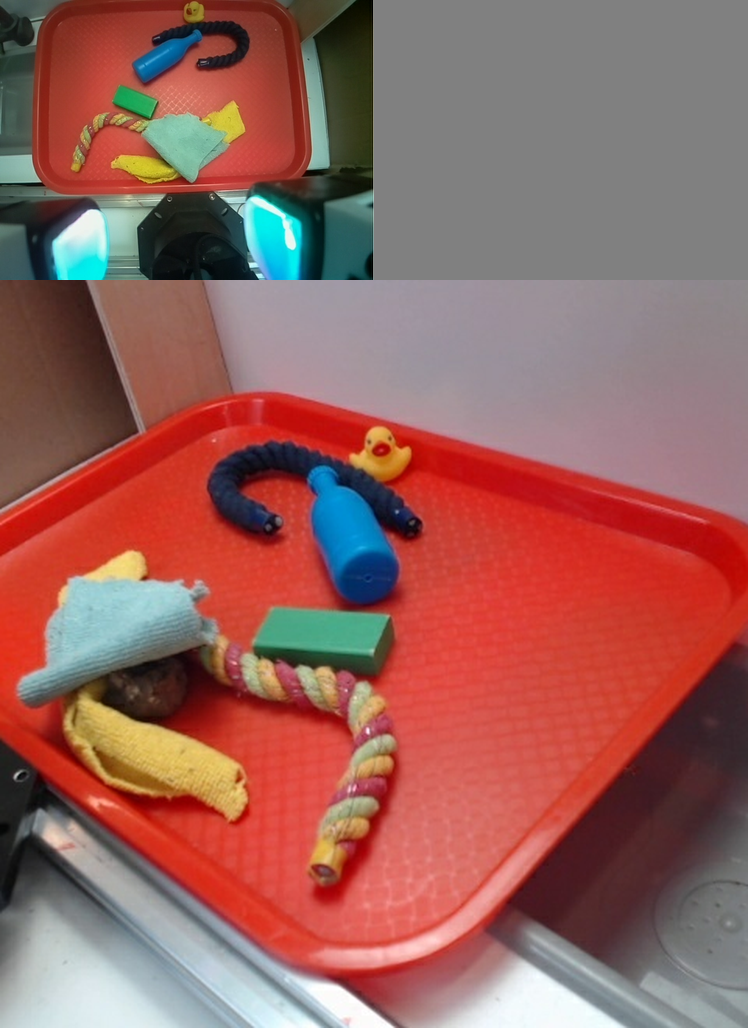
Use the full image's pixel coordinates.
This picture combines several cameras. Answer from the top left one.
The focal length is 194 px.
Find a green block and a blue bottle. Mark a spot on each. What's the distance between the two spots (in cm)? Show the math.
Green block: at (135, 101), depth ≈ 28.1 cm
Blue bottle: at (164, 55), depth ≈ 27.4 cm
Difference across the image ≈ 7.8 cm
Depth difference = 28.1 - 27.4 = 0.7 cm
Total distance = √(difference across the image² + depth difference²) = √(7.8² + 0.7²) = 7.8 cm
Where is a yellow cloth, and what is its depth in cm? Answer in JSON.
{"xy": [146, 167], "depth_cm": 27.4}
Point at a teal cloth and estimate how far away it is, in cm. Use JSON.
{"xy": [183, 143], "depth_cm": 26.0}
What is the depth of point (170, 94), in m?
0.293
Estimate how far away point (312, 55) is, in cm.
30.4
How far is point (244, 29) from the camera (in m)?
0.286
